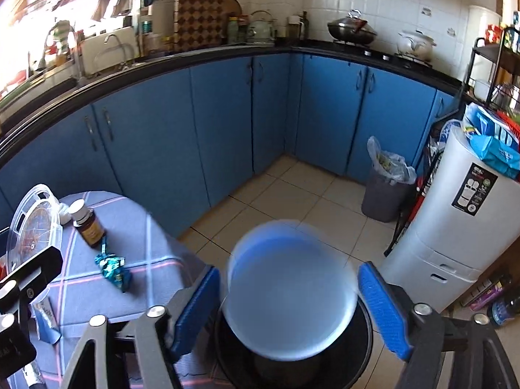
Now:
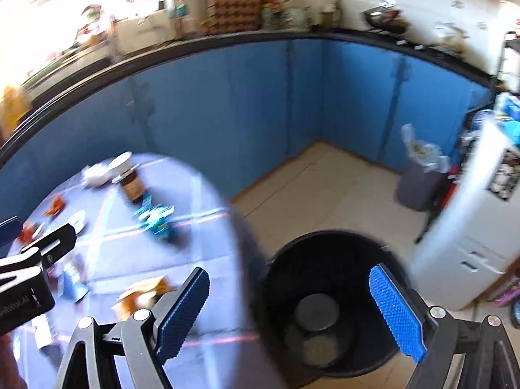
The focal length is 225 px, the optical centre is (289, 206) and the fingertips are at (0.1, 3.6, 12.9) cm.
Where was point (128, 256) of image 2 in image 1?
[93, 301]
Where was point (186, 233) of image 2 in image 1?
[141, 279]
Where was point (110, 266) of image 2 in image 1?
[77, 310]
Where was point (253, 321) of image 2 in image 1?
[204, 364]
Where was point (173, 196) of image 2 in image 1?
[129, 240]
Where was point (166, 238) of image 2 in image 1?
[121, 288]
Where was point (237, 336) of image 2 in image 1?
[190, 380]
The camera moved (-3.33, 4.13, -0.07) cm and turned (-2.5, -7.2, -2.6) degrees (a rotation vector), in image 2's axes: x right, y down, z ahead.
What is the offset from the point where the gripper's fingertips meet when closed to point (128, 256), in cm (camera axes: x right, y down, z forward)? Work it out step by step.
In image 1: (93, 301)
Lens distortion: too large to triangulate
Depth by eye ≈ 22.0 cm
Right of the camera ≈ -19.8 cm
Down from the camera ≈ 6.2 cm
Offset = (right, down, depth) − fingertips = (-19.8, 6.2, 22.0) − (0.1, 3.6, 12.9) = (-19.9, 2.6, 9.1) cm
Would the fingertips close on that exact spot? no
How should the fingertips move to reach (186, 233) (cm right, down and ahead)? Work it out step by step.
In image 1: (141, 279)
Lens distortion: too large to triangulate
Depth by eye ≈ 24.8 cm
Right of the camera ≈ -12.3 cm
Down from the camera ≈ 3.2 cm
Offset = (right, down, depth) − fingertips = (-12.3, 3.2, 24.8) − (0.1, 3.6, 12.9) = (-12.4, -0.4, 11.9) cm
Would the fingertips close on that exact spot? no
